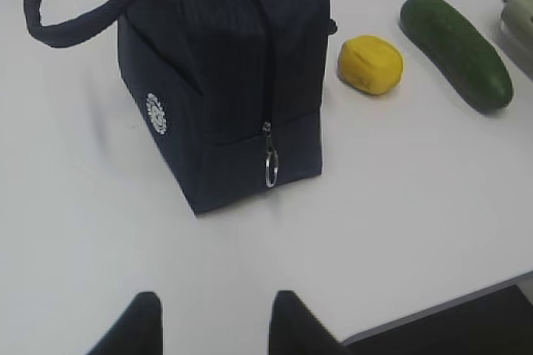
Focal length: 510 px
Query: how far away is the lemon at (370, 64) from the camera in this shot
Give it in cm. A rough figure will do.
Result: 51 cm.
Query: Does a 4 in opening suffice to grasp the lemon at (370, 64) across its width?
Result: Yep.
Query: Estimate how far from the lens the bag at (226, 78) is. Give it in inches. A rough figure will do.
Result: 14 in.
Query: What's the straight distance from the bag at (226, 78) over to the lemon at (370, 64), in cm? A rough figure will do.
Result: 22 cm.
